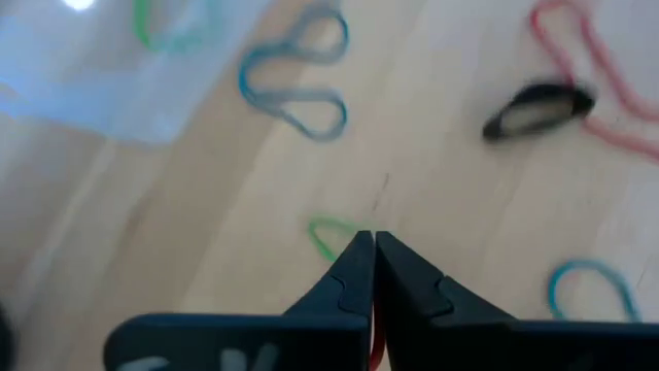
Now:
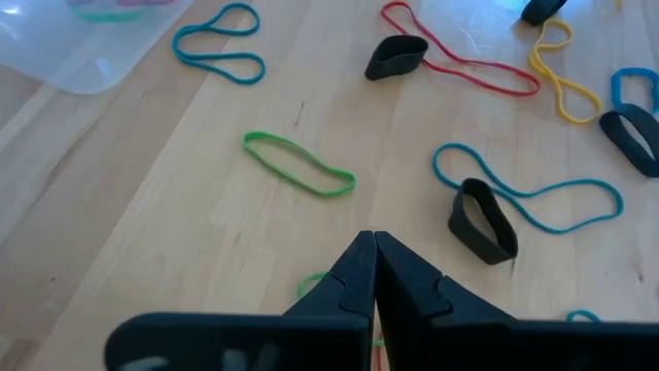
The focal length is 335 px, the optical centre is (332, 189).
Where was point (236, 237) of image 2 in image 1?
hidden
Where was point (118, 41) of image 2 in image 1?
[182, 70]
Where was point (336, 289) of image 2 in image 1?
on the gripper
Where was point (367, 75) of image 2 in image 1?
[485, 134]
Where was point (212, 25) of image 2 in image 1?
[288, 45]
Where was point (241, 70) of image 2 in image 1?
[316, 118]
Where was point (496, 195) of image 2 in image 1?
hidden
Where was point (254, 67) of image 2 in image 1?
[333, 114]
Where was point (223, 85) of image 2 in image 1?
[294, 140]
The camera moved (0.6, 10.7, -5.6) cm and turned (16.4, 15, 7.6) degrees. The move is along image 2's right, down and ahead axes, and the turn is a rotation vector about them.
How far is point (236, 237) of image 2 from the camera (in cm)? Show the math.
Same point in image 1: hidden, so can't triangulate
Estimated depth ~ 19.3 cm
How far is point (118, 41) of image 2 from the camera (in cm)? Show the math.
Same point in image 1: (182, 70)
Lens distortion: small
With the camera's turn undone = (182, 70) rotated by (-16.4, -15, -7.6) degrees = (62, 189)
Shift in y = 189 - 41 = 148 px
Pixels from centre = 189 - 189 = 0 px
Depth = (focal length * move down - pixels from centre * move ahead) / shift = (335 * 10.7 - 0 * (-5.6)) / 148 = (3584.5 - 0) / 148 = 3584.5 / 148 = 24.2 cm
